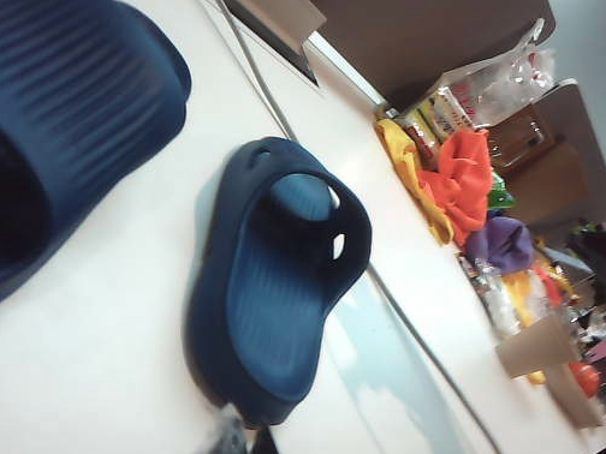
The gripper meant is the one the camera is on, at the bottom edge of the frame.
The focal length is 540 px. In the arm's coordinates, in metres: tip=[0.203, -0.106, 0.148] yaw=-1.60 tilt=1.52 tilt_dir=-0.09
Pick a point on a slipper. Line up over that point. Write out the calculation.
Slipper: pixel (274, 274)
Where the gripper would land: below the picture
Error right in the picture ≈ 0.103 m
Error up in the picture ≈ 0.225 m
Picture right, in the arm's axes = (cos(yaw), sin(yaw)) = (cos(-1.60), sin(-1.60)) = (-0.029, -1.000)
Picture up, in the arm's axes = (-sin(yaw), cos(yaw)) = (1.000, -0.029)
Move = error right · picture right + error up · picture up = 0.103 · (-0.029, -1.000) + 0.225 · (1.000, -0.029) = (0.222, -0.110) m
Goal = tip + move = (0.203, -0.106) + (0.222, -0.110) = (0.425, -0.216) m
Distance to move = √(0.222² + (-0.110)²) = 0.248 m
Already lined up (within 0.02 m)? 0.248 ≥ 0.02, so no
